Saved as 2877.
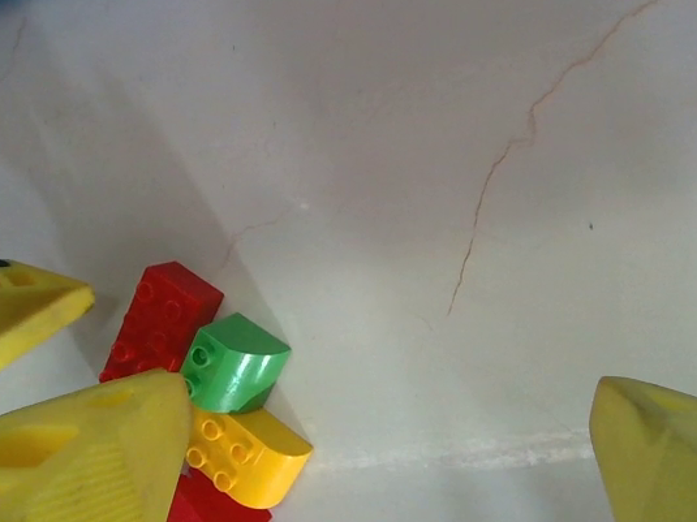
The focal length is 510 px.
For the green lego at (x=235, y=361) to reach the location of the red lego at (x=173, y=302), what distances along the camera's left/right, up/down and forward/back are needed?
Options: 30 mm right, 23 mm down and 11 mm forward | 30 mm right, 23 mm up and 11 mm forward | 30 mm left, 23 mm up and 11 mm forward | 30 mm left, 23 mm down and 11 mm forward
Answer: 30 mm left, 23 mm up and 11 mm forward
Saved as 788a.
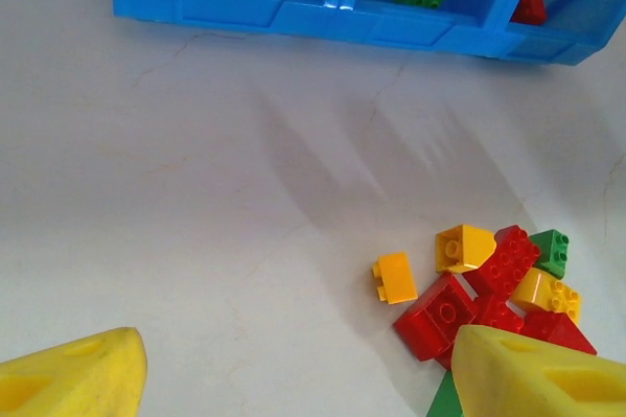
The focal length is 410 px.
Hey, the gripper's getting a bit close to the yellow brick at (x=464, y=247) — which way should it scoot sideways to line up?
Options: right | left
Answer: right
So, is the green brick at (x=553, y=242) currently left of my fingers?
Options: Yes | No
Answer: No
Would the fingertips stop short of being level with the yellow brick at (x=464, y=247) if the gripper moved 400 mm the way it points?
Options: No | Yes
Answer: No
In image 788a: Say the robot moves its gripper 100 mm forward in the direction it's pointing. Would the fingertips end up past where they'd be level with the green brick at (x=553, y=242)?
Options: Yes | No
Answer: No
